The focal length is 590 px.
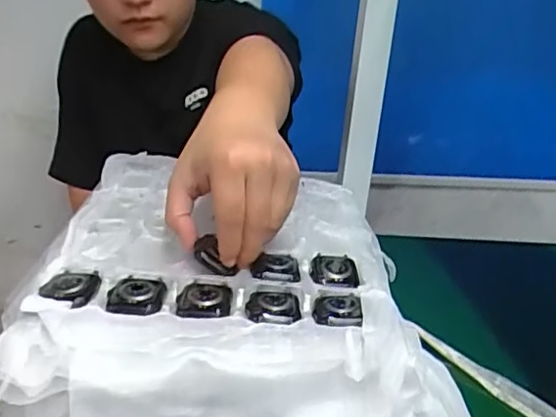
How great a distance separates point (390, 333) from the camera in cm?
39.5

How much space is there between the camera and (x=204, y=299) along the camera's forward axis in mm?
416

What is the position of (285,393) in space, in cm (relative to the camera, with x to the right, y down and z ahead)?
(0.5, 12.1, 39.0)

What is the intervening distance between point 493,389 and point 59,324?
395mm

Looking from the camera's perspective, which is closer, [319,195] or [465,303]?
[319,195]

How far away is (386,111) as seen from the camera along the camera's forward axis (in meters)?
1.246

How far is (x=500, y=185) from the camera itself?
1444 millimetres

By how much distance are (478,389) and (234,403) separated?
0.913 ft

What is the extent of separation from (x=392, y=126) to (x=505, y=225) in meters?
0.448

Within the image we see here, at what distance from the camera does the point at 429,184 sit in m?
1.401

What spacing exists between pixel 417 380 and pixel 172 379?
164 millimetres

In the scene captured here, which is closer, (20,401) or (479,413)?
(20,401)

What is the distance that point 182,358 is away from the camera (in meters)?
0.384

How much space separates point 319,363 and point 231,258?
107 mm

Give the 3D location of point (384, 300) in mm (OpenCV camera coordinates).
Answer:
(77, 66, 431)

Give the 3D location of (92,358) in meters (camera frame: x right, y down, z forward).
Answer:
(-0.116, 0.094, 0.373)

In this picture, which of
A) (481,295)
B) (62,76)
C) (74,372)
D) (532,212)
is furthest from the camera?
(532,212)

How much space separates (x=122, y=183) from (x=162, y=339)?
275 millimetres

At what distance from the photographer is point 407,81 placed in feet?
4.149

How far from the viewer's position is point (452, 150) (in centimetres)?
146.2

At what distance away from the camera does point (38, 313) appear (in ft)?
1.298

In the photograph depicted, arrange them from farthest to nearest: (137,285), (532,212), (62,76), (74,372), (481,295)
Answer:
1. (532,212)
2. (62,76)
3. (481,295)
4. (137,285)
5. (74,372)

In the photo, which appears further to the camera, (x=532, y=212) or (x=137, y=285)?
(x=532, y=212)
